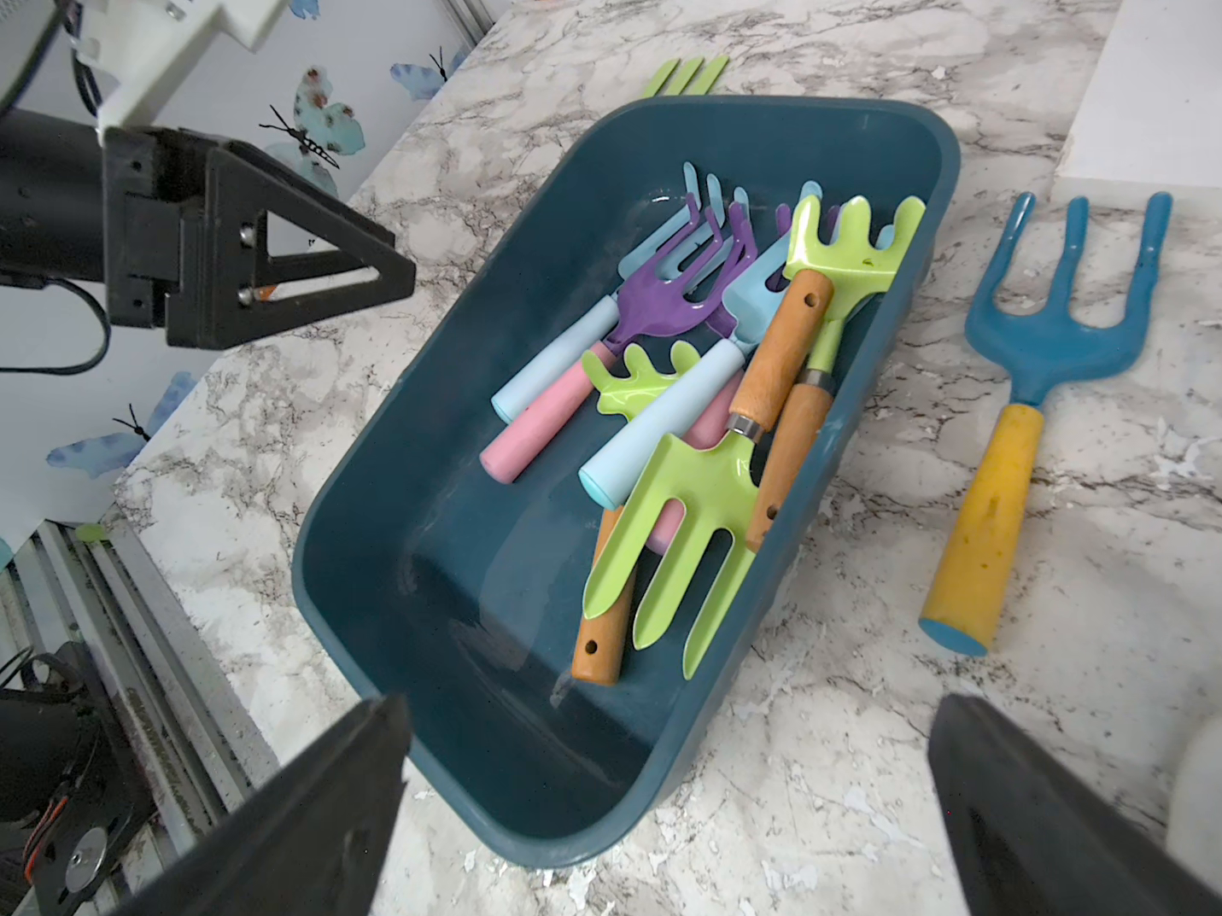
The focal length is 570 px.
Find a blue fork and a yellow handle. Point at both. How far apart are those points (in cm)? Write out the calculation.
Blue fork: pixel (1050, 351), depth ≈ 26.1 cm
Yellow handle: pixel (976, 564), depth ≈ 22.2 cm
Gap in the image plane ≈ 9.8 cm
Depth gap = 26.1 - 22.2 = 3.9 cm
Straight-line distance = sqrt(gap in the image plane^2 + depth gap^2) = sqrt(9.8^2 + 3.9^2) = 10.5 cm
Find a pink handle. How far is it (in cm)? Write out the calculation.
Position in the image: (509, 453)
Edges: (490, 474), (585, 375)
Apparent size = sqrt((585 - 490)^2 + (474 - 375)^2) = 137 px
Real size ≈ 7.8 cm
Distance from the camera = focal length * real size / apparent size = 570 * 7.8 / 137 = 32.5 cm
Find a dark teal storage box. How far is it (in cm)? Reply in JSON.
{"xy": [441, 560], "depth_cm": 35.2}
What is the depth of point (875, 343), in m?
0.228
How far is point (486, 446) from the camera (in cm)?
37.4
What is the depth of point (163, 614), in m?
0.455
